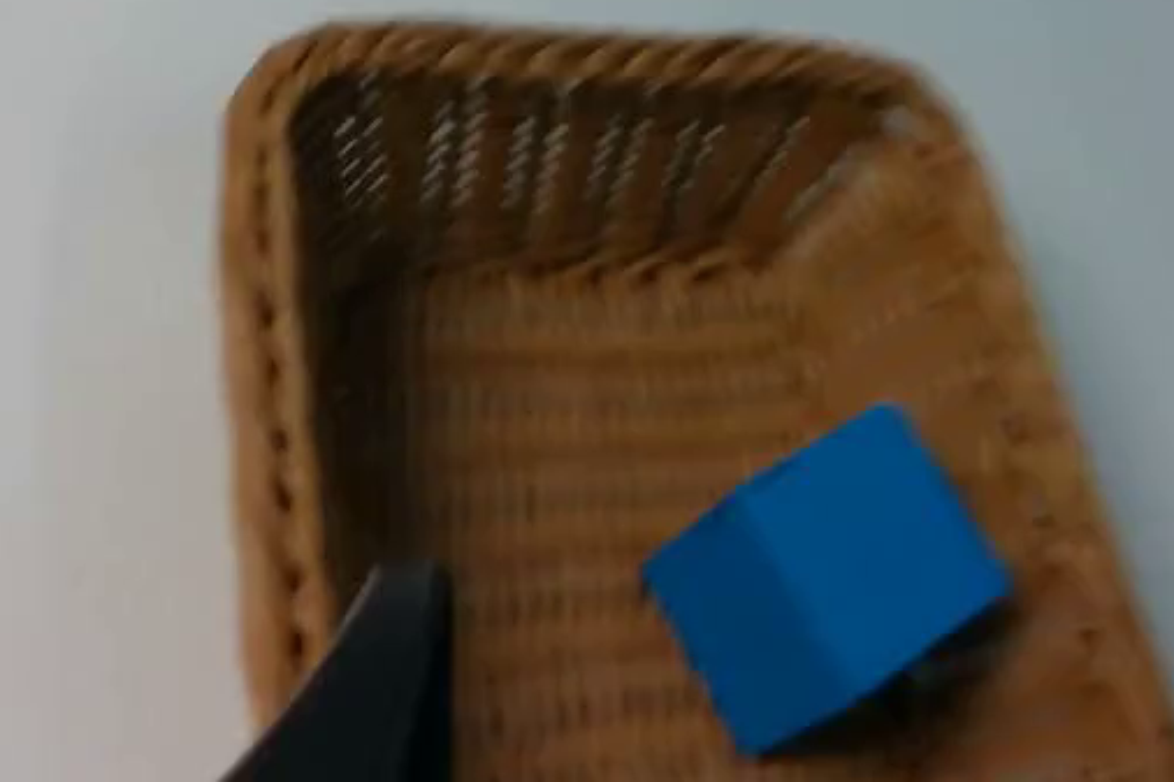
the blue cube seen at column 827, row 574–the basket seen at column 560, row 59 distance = 134 mm
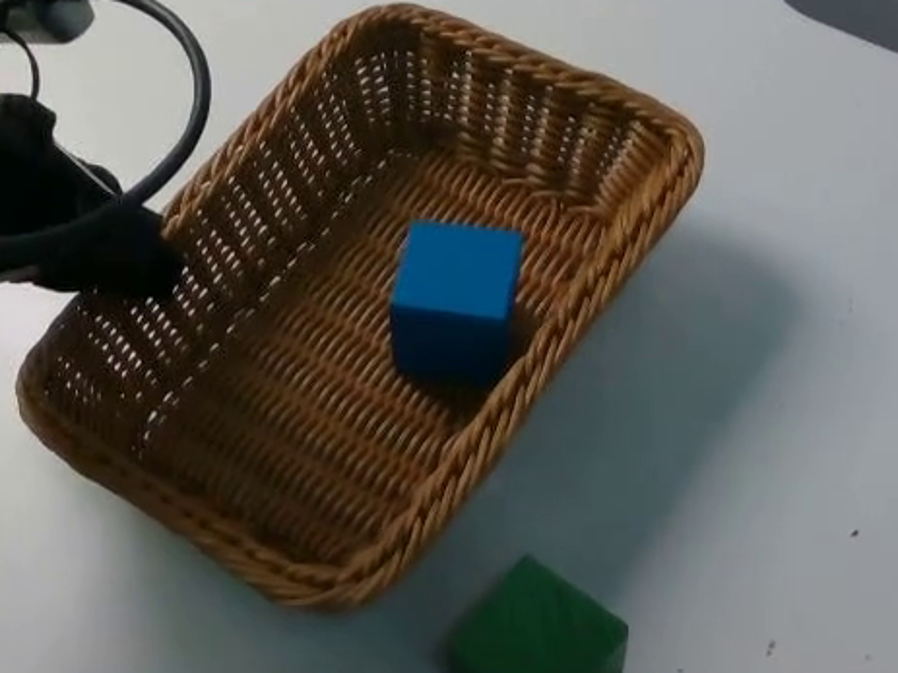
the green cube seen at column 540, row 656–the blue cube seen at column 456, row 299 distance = 160 mm
